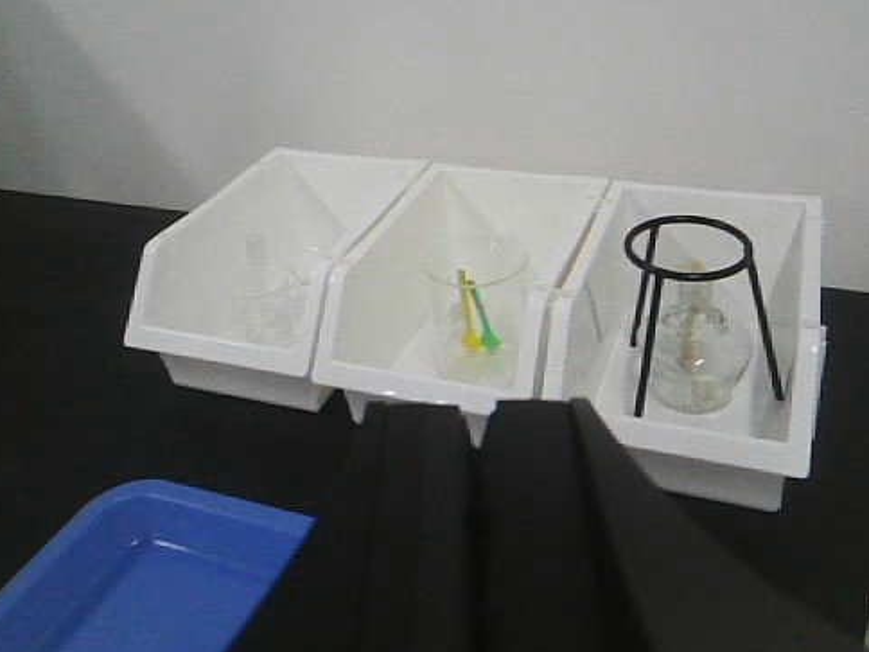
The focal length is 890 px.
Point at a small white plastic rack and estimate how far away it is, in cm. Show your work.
Position in the image: (338, 284)
Edges: (141, 272), (821, 357)
Size in the image = sqrt((821 - 141)^2 + (357 - 272)^2) = 685 px
Physical size: about 47.0 cm
Distance from the camera = focal length * physical size / size in the image = 890 * 47.0 / 685 = 61.1 cm
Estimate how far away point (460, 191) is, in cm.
74.8
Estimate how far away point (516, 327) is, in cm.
65.1
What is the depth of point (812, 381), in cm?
49.9
